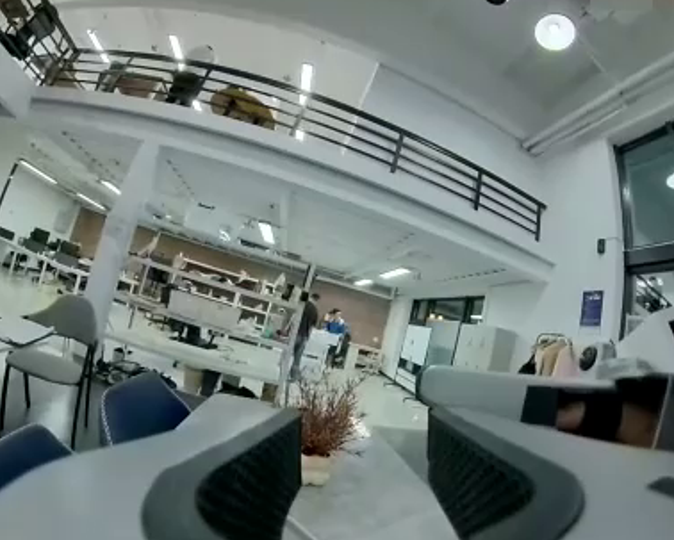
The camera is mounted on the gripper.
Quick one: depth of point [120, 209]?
2.34m

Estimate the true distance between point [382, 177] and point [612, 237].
2.98m

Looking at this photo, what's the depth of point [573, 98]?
3.07m

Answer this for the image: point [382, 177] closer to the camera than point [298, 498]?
no

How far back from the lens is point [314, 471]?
0.52m

